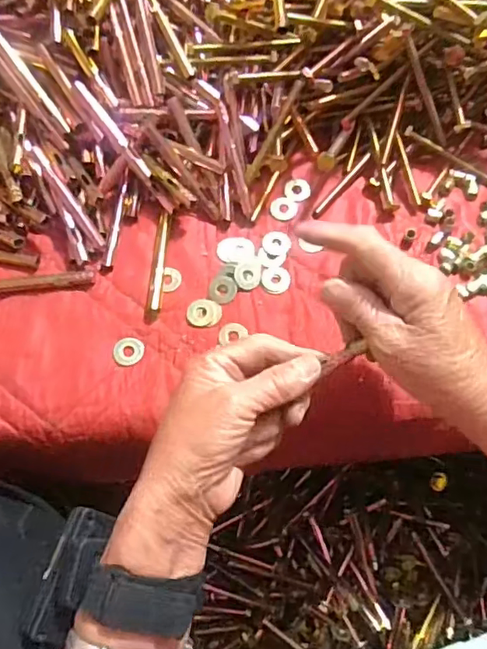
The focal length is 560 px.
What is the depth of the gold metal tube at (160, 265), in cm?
43.6
